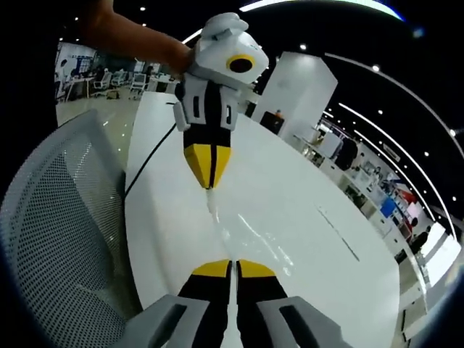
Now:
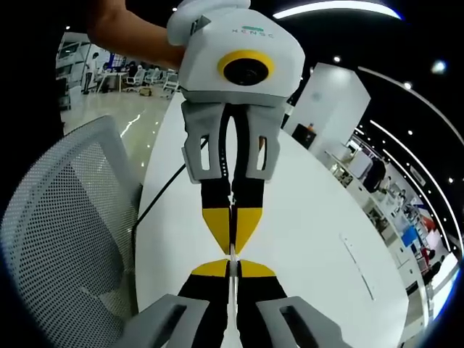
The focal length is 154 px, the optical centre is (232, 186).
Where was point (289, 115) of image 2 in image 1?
[256, 104]
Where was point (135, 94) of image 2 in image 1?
[103, 98]
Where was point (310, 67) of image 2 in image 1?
[276, 56]
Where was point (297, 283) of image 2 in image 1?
[278, 244]
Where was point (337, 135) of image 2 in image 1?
[306, 119]
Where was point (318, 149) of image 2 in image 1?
[287, 134]
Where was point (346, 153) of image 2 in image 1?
[316, 135]
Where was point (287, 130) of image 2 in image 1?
[255, 119]
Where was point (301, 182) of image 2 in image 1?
[271, 161]
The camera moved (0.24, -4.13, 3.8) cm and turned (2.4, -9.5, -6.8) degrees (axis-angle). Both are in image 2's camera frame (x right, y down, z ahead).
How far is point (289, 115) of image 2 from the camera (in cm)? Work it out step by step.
In image 1: (256, 104)
Lens distortion: too large to triangulate
Estimated depth ≈ 287.3 cm
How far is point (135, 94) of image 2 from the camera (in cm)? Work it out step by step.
In image 1: (103, 98)
Lens distortion: too large to triangulate
Estimated depth ≈ 359.8 cm
